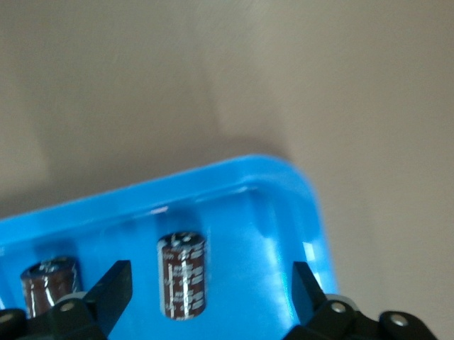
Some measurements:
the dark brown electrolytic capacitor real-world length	2.1 inches
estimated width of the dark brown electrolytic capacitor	1.1 inches
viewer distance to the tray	5.8 inches
